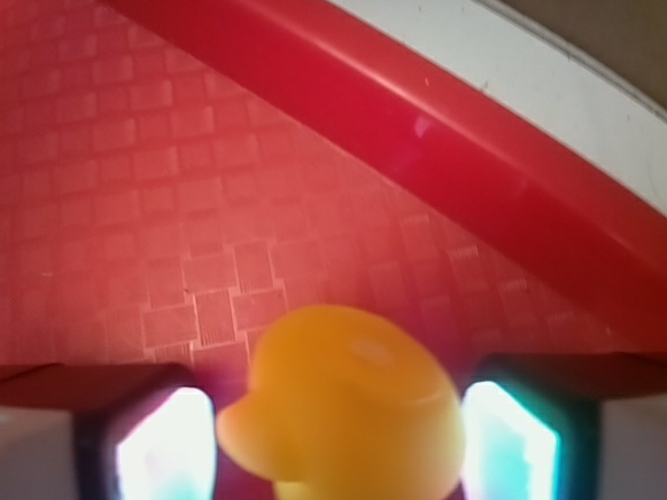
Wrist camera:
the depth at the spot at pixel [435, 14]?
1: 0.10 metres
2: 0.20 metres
1
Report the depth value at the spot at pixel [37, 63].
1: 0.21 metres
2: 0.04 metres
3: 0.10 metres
3
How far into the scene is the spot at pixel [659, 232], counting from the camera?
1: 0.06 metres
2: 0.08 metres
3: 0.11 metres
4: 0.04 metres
2
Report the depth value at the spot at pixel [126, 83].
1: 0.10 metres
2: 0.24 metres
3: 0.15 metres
1
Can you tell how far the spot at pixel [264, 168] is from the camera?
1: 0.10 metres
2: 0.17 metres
1
